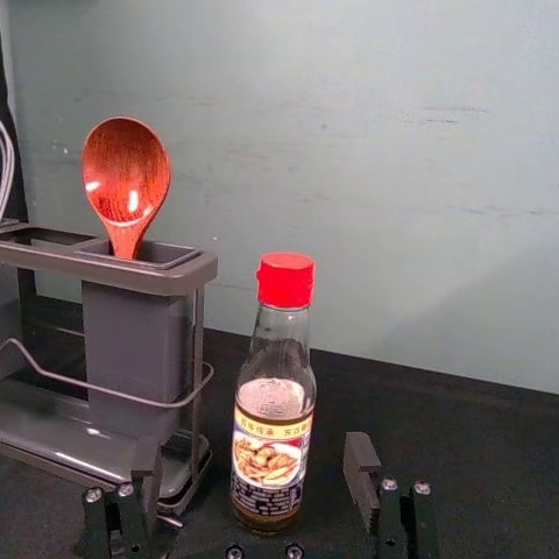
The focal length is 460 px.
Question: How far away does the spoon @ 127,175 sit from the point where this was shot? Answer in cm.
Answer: About 29.9 centimeters from the camera.

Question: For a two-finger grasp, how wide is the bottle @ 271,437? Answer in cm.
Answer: I'd put it at 4.5 centimeters.

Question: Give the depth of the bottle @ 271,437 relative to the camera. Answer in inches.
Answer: Approximately 9.9 inches.

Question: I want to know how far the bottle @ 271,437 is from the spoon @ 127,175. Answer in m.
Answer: roughly 0.185 meters

